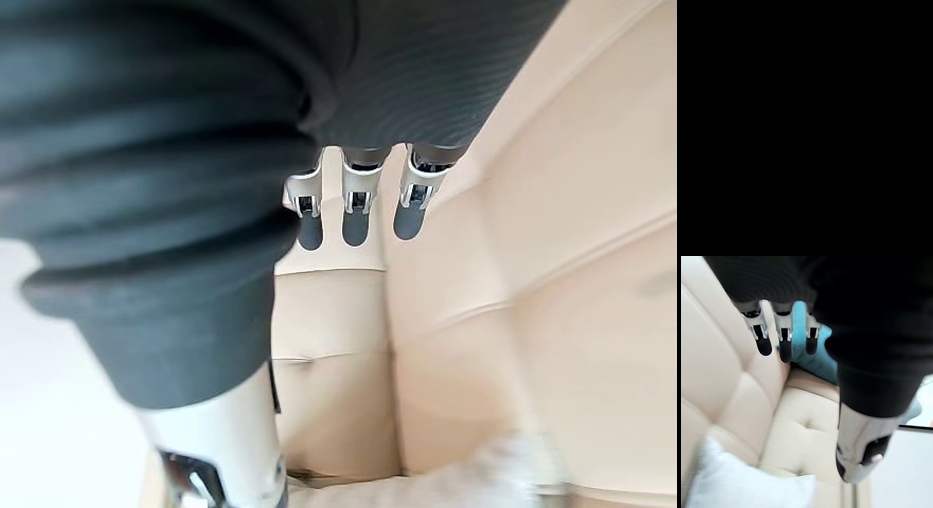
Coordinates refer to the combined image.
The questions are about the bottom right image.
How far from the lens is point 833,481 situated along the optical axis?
0.630 m

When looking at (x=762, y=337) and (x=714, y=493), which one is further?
(x=714, y=493)

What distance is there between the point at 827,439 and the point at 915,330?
73.1cm

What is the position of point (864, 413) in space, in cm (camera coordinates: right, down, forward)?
(2.5, 1.4, 7.0)

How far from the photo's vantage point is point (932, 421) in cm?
102.2

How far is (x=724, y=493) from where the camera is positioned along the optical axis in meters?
0.315

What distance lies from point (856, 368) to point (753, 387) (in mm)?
501

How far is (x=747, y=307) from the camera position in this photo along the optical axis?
9.5 cm

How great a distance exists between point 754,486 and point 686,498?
0.129 m

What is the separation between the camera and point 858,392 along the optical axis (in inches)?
2.63

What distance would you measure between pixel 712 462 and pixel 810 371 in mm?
624

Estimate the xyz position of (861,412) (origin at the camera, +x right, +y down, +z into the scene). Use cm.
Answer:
(2.4, 1.3, 7.1)

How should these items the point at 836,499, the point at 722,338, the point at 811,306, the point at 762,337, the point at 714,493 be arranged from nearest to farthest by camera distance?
the point at 811,306
the point at 762,337
the point at 714,493
the point at 722,338
the point at 836,499

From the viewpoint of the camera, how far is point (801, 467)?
0.621 m

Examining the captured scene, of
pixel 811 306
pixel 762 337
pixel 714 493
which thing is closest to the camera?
pixel 811 306

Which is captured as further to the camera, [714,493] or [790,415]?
[790,415]

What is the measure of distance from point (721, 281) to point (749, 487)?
40.1 cm

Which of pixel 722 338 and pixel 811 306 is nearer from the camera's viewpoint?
pixel 811 306

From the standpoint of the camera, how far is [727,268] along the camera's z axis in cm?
6.1

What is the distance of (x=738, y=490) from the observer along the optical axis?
32.7 cm

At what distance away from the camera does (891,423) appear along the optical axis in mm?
71

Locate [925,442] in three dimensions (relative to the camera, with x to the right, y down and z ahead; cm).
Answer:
(66.0, 33.9, 90.1)

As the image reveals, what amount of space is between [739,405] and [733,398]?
0.112 feet
